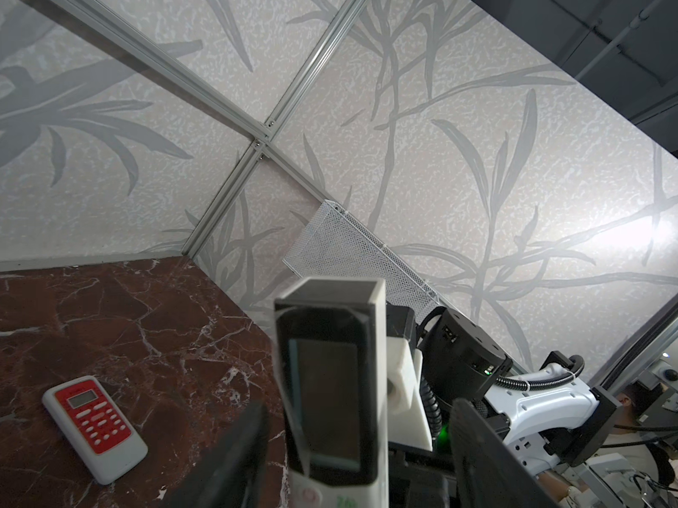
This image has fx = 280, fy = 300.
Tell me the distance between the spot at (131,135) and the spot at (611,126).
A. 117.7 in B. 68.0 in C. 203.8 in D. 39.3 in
D.
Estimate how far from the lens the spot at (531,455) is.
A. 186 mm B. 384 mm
B.
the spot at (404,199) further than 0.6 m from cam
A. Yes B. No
A.
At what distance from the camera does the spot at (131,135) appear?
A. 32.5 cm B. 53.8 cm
B.
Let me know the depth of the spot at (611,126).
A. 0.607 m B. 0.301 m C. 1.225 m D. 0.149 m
A.
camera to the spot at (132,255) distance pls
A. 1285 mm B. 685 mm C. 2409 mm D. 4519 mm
B.
